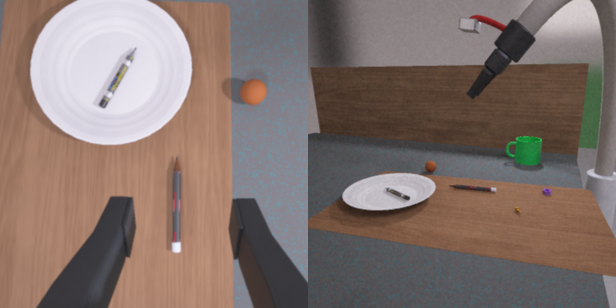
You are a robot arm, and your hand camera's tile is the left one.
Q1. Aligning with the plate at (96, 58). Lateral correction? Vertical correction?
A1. left: 13.2 cm, up: 1.1 cm

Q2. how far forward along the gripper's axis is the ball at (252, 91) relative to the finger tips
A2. about 27.2 cm

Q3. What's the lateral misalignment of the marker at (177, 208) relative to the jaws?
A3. left: 0.8 cm

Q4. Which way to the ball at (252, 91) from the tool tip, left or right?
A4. right

